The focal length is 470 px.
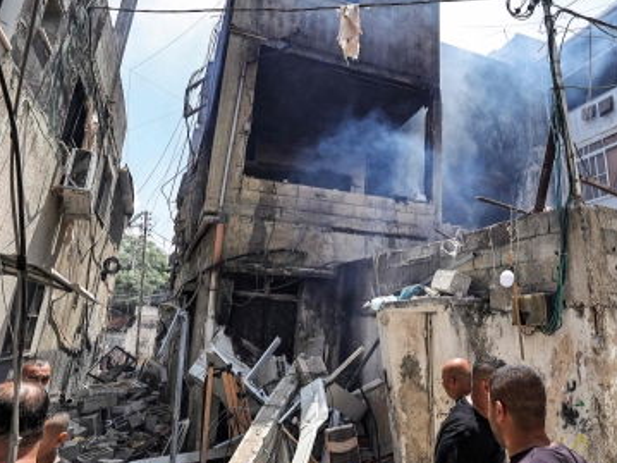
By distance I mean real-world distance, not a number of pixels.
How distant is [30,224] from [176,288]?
8434 mm

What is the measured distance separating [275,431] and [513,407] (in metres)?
5.38

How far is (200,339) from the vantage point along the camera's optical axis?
33.0 feet

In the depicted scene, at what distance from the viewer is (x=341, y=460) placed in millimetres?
6445

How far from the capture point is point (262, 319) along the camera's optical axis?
1052 cm

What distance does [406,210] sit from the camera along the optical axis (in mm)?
11442

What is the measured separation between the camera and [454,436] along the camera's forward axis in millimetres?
2835

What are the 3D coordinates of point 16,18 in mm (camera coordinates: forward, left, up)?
(6309, 3448, 2630)

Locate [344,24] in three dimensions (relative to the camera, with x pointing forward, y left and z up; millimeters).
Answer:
(10200, -849, 4662)

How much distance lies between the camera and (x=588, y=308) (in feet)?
12.9

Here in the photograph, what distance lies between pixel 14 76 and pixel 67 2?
111 inches

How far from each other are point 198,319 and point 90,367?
10447 millimetres

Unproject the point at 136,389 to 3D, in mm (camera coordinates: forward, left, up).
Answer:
(16292, 5059, -4803)

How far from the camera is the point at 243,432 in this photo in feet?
26.2

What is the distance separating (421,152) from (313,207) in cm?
525

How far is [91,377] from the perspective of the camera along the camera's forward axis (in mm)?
19441

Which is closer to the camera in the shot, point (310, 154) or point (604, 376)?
point (604, 376)

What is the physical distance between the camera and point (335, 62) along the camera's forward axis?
1164 centimetres

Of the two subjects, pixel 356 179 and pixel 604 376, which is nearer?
pixel 604 376

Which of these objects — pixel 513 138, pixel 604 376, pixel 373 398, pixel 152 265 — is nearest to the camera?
pixel 604 376

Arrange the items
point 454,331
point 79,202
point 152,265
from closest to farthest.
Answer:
point 454,331 → point 79,202 → point 152,265

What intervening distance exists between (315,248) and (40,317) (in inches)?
211

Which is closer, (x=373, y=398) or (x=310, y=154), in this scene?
(x=373, y=398)
